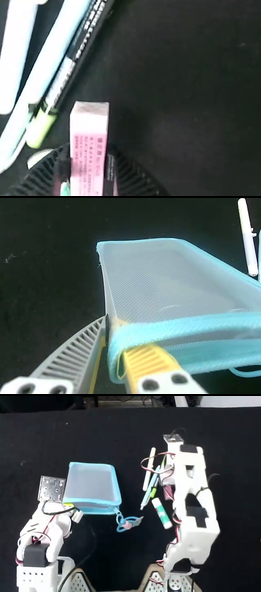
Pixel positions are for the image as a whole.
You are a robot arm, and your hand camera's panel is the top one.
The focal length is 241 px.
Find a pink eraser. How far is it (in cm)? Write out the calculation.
Location: (87, 171)
Opposite edges: (71, 159), (104, 161)
Size in pixels = √((104 − 71)² + (161 − 159)²) = 33 px
True size ≈ 1.7 cm
Depth = focal length × true size / size in pixels = 241 × 1.7 / 33 = 12.4 cm
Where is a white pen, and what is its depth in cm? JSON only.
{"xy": [15, 53], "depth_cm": 12.8}
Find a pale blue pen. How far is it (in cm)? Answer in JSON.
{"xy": [37, 95], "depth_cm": 13.9}
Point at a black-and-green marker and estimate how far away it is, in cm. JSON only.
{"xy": [75, 58], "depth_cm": 12.9}
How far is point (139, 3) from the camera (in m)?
0.12
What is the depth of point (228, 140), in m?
0.15
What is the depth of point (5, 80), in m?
0.14
